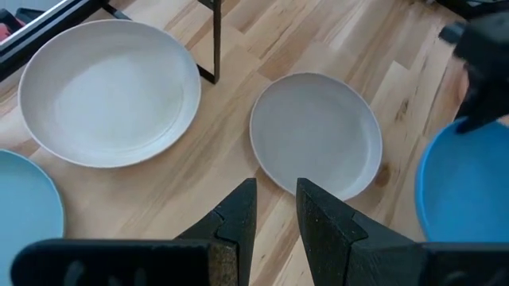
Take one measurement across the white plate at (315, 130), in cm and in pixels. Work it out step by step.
True size ≈ 18.8 cm
Edge pixels: (249, 126), (382, 143)
Apparent size = √((382 - 249)² + (143 - 126)²) = 134 px
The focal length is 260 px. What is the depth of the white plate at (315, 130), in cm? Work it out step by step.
Depth = focal length · true size / apparent size = 260 · 18.8 / 134 = 36.5 cm
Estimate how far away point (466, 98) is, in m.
0.30
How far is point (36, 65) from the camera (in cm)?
29.8
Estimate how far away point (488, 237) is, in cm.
30.2
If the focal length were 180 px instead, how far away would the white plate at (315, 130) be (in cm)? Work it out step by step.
Depth = focal length · true size / apparent size = 180 · 18.8 / 134 = 25.3 cm
